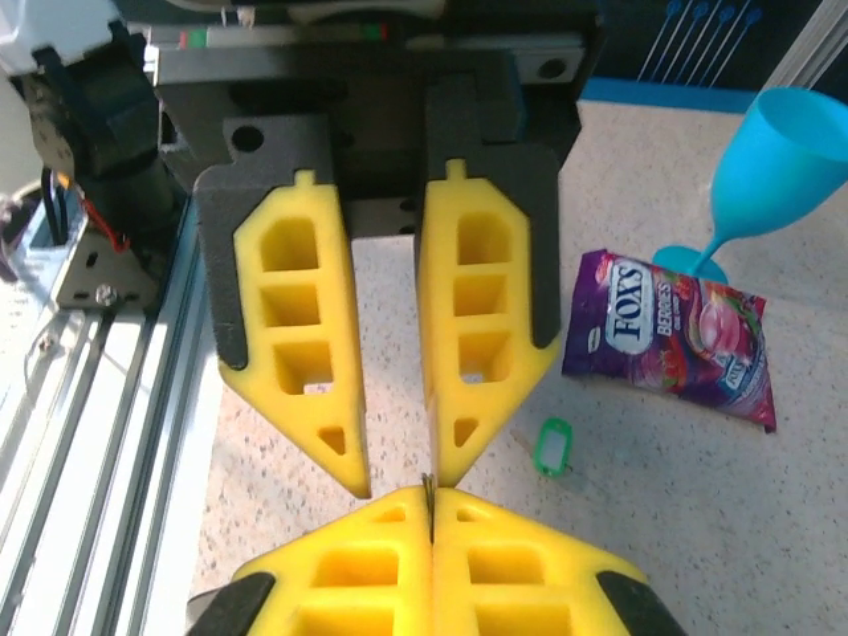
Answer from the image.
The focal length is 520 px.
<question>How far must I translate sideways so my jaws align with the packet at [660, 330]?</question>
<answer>right 180mm</answer>
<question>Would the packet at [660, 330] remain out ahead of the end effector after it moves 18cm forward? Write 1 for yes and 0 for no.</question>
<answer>1</answer>
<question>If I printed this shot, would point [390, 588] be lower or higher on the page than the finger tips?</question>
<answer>lower</answer>
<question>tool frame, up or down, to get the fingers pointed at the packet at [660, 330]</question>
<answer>down</answer>
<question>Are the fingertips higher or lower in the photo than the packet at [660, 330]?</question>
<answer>lower</answer>
